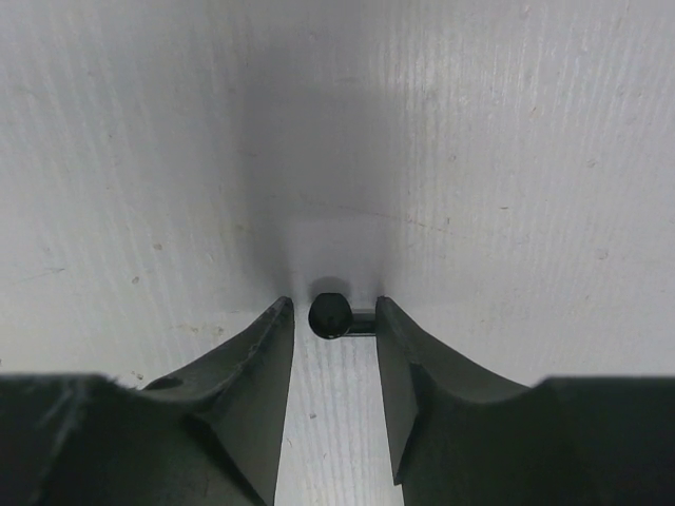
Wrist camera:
**how far is it the point at (332, 256) to the point at (214, 255)
Report lengths in centimetres. Round it. Leave out the unit.**
4

**Of the point at (245, 386) and the point at (214, 255), which sits deeper in the scene?**
point at (214, 255)

**is the point at (466, 195) closer than 6 centimeters to the camera
Write 1 for yes and 0 for no.**
0

**What's the distance from my viewpoint to the point at (600, 347)? Report lengths in centimetres. Round it. Leave out the unit.**
17

**How far does the point at (77, 311) lie from the point of view of this shot? Report lengths in centimetres. Round it. Leave out the unit.**
15

**Check whether the point at (462, 92) lies at a greater depth than the point at (332, 256). Write 1 for yes and 0 for no.**
0

